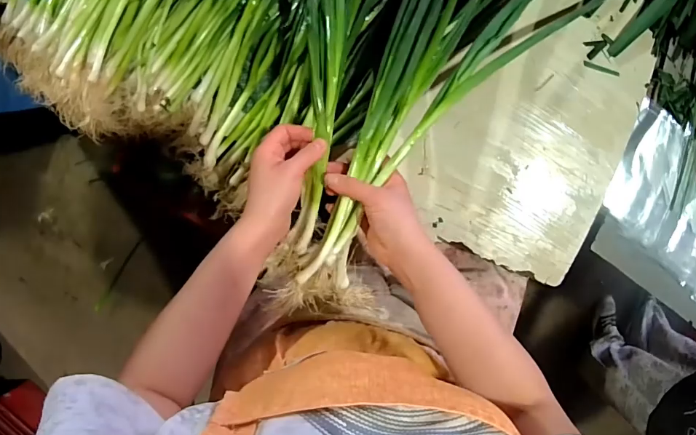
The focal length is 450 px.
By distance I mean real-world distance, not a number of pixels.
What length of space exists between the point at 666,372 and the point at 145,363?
1.326m

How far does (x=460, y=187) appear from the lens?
58.1 centimetres

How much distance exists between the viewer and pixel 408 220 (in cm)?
43.0

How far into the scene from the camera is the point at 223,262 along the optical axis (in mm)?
401

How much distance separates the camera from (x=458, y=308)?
0.414 metres

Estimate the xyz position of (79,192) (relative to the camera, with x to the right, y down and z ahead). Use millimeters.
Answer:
(-920, -86, 1350)

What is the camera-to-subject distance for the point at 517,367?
15.25 inches

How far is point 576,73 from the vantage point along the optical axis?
559 millimetres

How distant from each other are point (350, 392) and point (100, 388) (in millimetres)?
183

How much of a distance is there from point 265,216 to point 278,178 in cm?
3.8

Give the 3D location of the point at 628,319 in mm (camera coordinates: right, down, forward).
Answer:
(1028, 364, 1373)

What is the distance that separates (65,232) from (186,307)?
1323 mm

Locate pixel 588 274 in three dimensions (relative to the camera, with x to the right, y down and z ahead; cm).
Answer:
(80.8, 18.8, 134.0)

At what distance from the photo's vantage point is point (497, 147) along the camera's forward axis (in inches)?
22.59

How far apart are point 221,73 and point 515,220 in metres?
0.433

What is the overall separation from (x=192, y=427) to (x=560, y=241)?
52.7cm

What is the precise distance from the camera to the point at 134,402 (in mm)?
293

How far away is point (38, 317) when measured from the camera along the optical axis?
1.493 meters
